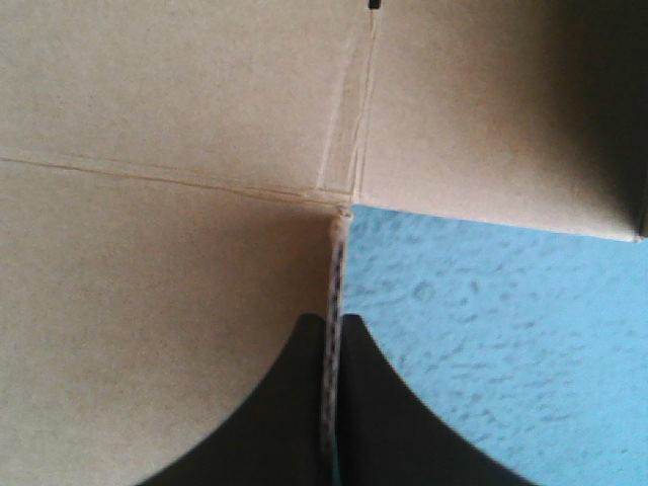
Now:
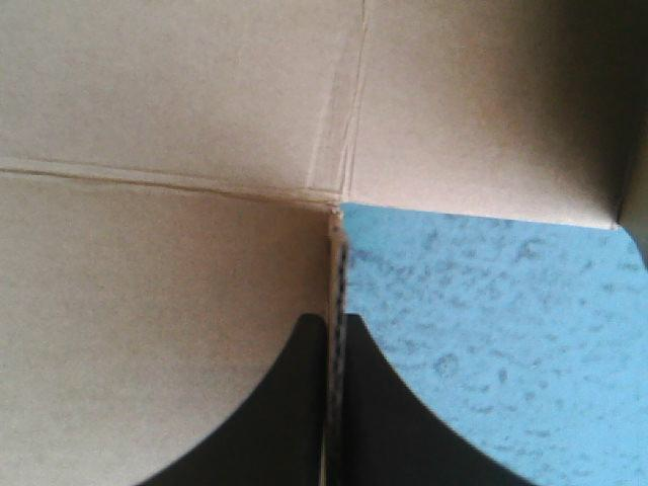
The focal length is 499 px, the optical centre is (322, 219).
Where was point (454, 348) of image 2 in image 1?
[422, 278]
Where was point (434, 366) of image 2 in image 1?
[411, 297]
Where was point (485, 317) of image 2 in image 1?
[440, 245]
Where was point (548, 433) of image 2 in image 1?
[531, 326]
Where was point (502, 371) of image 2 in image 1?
[471, 285]
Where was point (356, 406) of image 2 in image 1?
on the gripper
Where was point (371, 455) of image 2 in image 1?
on the gripper
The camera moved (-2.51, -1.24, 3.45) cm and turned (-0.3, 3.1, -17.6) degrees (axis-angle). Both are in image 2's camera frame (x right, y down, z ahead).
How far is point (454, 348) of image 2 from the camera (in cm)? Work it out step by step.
In image 1: (422, 278)
Lens distortion: small
Without the rotation = (422, 278) rotated by (0.3, -3.1, 17.6) degrees = (373, 298)
Shift in x = 373 - 454 = -81 px
Pixels from centre = 373 - 322 = 51 px
Depth = (focal length * move right - pixels from centre * move ahead) / shift = (499 * (-2.51) - 51 * 3.45) / (-81) = (-1252.49 - 175.95) / (-81) = -1428.44 / (-81) = 17.6 cm
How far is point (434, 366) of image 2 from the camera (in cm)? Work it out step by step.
In image 1: (411, 297)
Lens distortion: small
Without the rotation = (411, 297) rotated by (0.3, -3.1, 17.6) degrees = (357, 313)
Shift in x = 357 - 434 = -77 px
Pixels from centre = 357 - 322 = 35 px
Depth = (focal length * move right - pixels from centre * move ahead) / shift = (499 * (-2.51) - 35 * 3.45) / (-77) = (-1252.49 - 120.75) / (-77) = -1373.24 / (-77) = 17.8 cm
